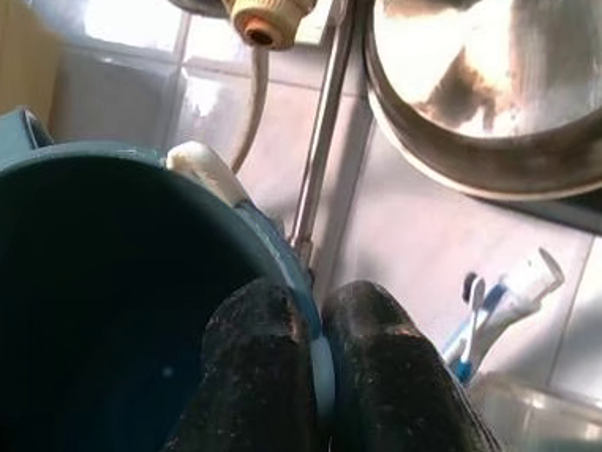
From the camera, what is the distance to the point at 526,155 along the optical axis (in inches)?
17.67

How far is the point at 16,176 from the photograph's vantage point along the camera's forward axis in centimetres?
11.2

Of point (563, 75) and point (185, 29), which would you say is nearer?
point (563, 75)

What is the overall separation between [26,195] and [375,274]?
44.7 centimetres

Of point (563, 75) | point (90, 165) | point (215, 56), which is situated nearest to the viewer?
point (90, 165)

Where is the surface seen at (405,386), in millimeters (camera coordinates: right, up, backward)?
(11, -17, -67)

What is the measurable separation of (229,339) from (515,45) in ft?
1.37

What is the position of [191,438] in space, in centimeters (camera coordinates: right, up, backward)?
(-1.1, -2.1, -6.0)

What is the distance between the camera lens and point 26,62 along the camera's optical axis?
1.874 ft

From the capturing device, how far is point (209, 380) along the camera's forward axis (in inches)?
2.70

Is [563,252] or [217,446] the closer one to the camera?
[217,446]

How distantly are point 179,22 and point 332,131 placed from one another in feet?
0.65

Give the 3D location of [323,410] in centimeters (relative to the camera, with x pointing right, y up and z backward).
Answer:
(0.3, -2.3, -7.9)

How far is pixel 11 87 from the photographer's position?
0.56 metres

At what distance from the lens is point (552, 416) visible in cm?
40.7

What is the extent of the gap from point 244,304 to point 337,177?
0.47 meters

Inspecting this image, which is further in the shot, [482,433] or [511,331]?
[511,331]

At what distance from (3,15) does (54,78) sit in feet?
0.30

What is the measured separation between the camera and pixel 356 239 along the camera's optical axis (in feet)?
1.81

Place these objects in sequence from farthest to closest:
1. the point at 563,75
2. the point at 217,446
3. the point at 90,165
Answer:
the point at 563,75 → the point at 90,165 → the point at 217,446

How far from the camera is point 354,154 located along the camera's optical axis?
0.55 m

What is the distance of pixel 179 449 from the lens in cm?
6.0

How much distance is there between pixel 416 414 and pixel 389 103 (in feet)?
1.49
